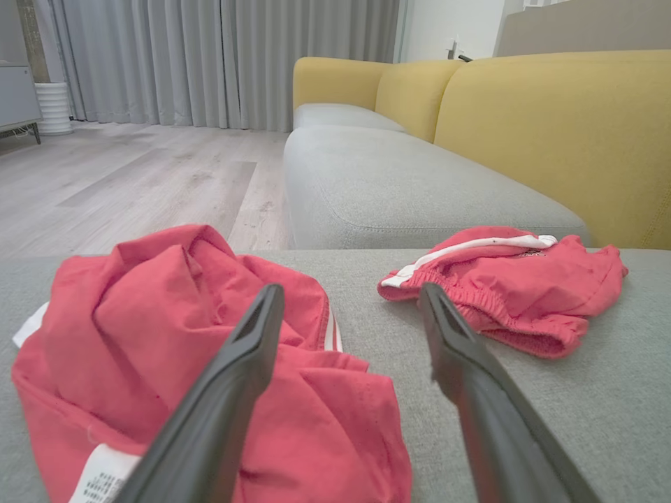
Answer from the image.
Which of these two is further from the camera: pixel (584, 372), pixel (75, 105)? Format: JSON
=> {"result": "pixel (75, 105)"}
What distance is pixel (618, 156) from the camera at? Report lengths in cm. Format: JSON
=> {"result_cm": 66.0}
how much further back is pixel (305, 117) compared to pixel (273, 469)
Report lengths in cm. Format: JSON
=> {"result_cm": 182.2}
